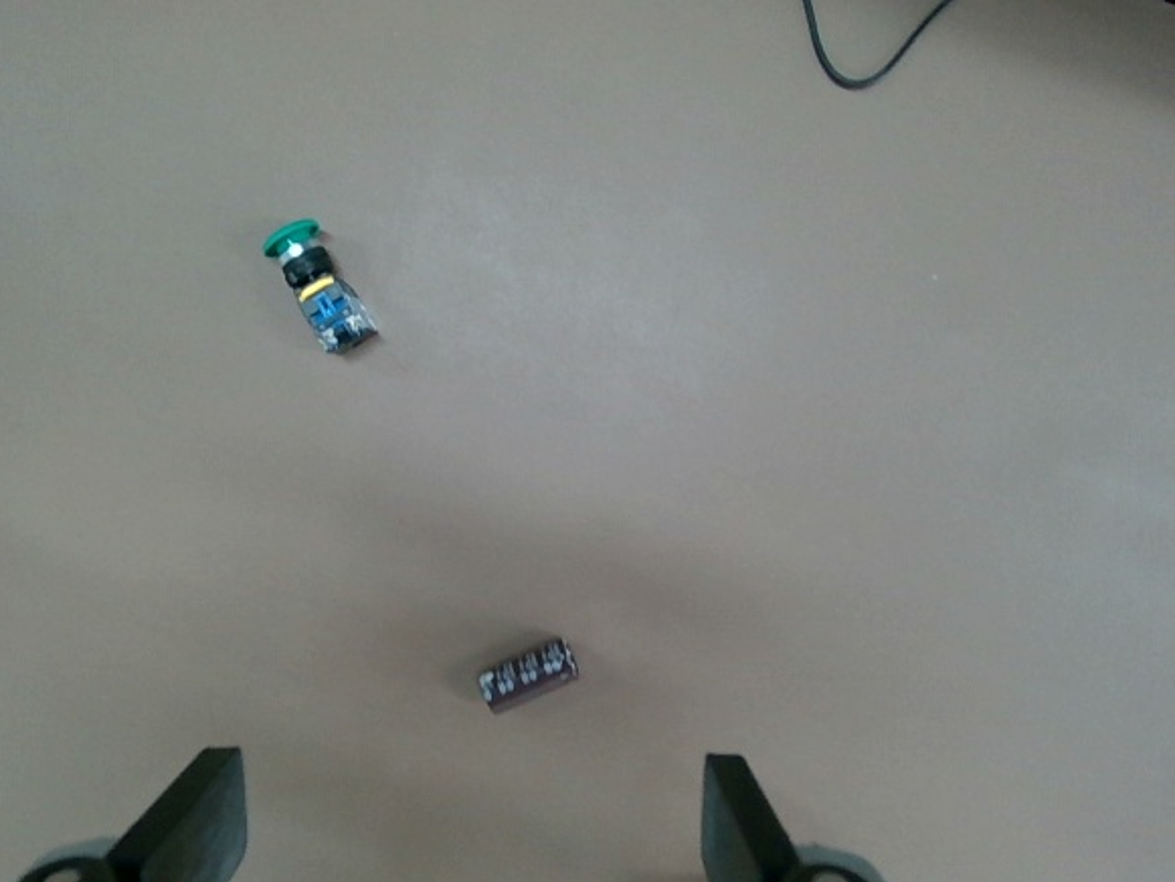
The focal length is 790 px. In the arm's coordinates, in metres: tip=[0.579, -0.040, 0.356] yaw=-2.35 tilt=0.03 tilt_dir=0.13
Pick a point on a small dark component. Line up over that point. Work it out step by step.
Small dark component: pixel (528, 674)
Spot straight below the gripper: (524, 525)
Gap right in the image ~ 0.003 m
Gap up in the image ~ -0.094 m
Image right, in the arm's axes = (cos(yaw), sin(yaw)) = (cos(-2.35), sin(-2.35)) = (-0.703, -0.711)
Image up, in the arm's axes = (-sin(yaw), cos(yaw)) = (0.711, -0.703)
Move = gap right * image right + gap up * image up = 0.003 * (-0.703, -0.711) + (-0.094) * (0.711, -0.703) = (-0.069, 0.064) m
New position = tip + move = (0.579, -0.040) + (-0.069, 0.064) = (0.510, 0.024) m
Distance to move = sqrt((-0.069)**2 + 0.064**2) = 0.094 m
Lined up before moving (within 0.02 m)? 0.094 >= 0.02, so no
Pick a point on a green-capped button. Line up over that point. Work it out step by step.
Green-capped button: pixel (316, 284)
Spot straight below the gripper: (524, 525)
Gap right in the image ~ -0.122 m
Gap up in the image ~ 0.153 m
Image right, in the arm's axes = (cos(yaw), sin(yaw)) = (cos(-2.35), sin(-2.35)) = (-0.703, -0.711)
Image up, in the arm's axes = (-sin(yaw), cos(yaw)) = (0.711, -0.703)
Move = gap right * image right + gap up * image up = -0.122 * (-0.703, -0.711) + 0.153 * (0.711, -0.703) = (0.195, -0.021) m
New position = tip + move = (0.579, -0.040) + (0.195, -0.021) = (0.774, -0.061) m
Distance to move = sqrt(0.195**2 + (-0.021)**2) = 0.196 m
Lined up before moving (within 0.02 m)? 0.196 >= 0.02, so no
